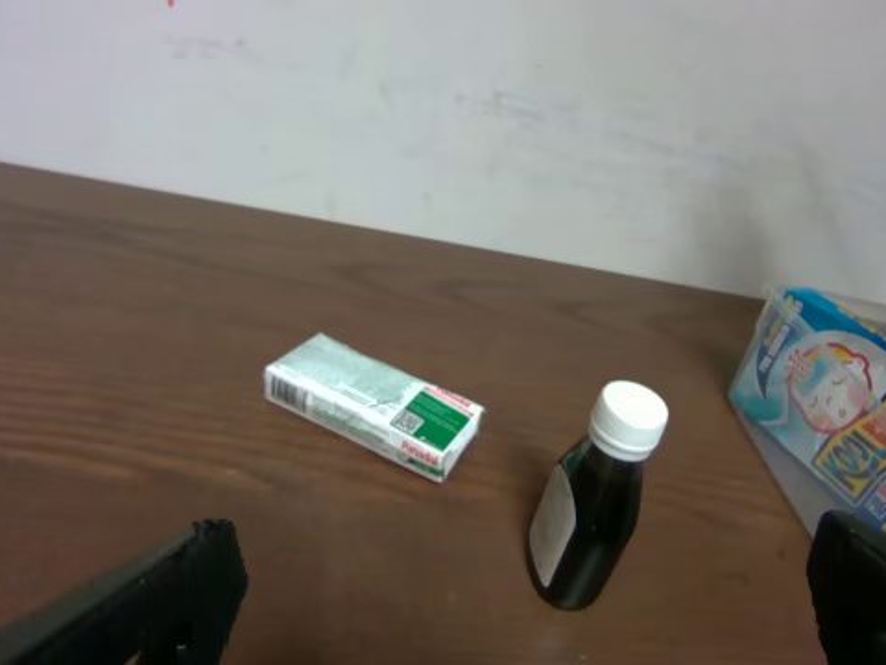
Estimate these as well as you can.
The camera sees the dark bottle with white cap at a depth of 26.2 centimetres.
